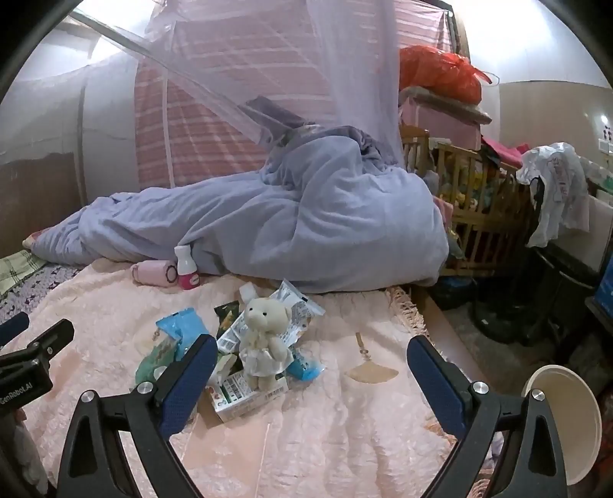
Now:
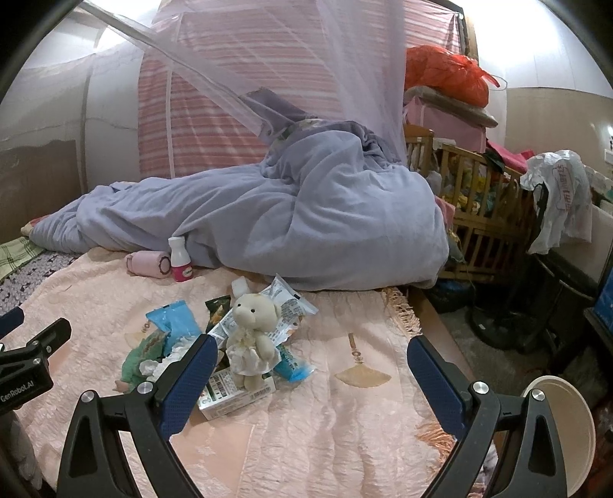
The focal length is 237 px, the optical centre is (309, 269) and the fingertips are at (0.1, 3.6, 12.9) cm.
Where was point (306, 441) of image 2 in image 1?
[321, 437]
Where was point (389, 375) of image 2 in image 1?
[397, 370]
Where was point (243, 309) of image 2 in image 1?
[255, 313]
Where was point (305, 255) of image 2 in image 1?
[310, 258]
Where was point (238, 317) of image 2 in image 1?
[251, 320]
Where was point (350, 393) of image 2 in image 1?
[360, 389]
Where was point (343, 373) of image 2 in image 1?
[353, 370]
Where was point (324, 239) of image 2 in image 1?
[328, 242]
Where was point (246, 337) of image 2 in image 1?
[259, 339]
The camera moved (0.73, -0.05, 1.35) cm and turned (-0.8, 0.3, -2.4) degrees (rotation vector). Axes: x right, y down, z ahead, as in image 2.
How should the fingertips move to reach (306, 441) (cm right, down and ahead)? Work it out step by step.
Match in image 1: (321, 437)
Lens distortion: too large to triangulate
Estimated depth: about 21.0 cm
Right of the camera: about -0.3 cm
Down from the camera: about 18.9 cm
From the fingertips = (right, down, depth) - fingertips = (-0.3, 18.9, 21.0) - (0.1, 3.6, 12.9) = (-0.4, 15.3, 8.1) cm
Between the fingers? no
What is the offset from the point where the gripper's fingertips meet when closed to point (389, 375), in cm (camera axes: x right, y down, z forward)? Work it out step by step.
Match in image 1: (397, 370)
Lens distortion: too large to triangulate
Estimated depth: about 28.6 cm
Right of the camera: about 10.9 cm
Down from the camera: about 14.3 cm
From the fingertips = (right, down, depth) - fingertips = (10.9, 14.3, 28.6) - (0.1, 3.6, 12.9) = (10.8, 10.7, 15.7) cm
Between the fingers? no
